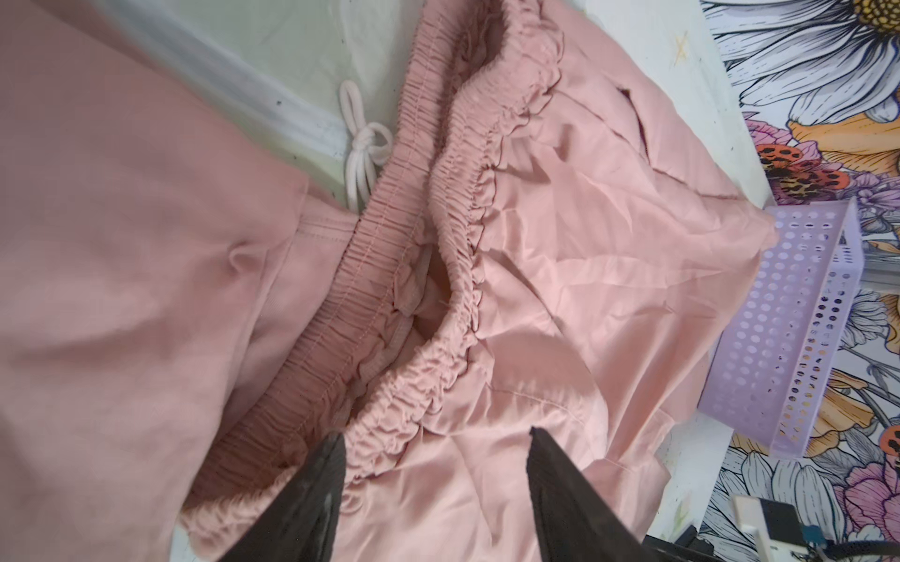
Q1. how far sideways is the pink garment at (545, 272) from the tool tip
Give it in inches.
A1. 3 in right

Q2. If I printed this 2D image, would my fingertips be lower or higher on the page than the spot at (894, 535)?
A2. higher

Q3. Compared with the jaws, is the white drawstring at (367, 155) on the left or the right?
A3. left

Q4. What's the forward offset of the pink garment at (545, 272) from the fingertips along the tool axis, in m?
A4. about 0.14 m

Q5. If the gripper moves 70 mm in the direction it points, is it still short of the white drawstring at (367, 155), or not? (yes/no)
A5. yes

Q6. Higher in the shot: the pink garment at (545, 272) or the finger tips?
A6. the pink garment at (545, 272)

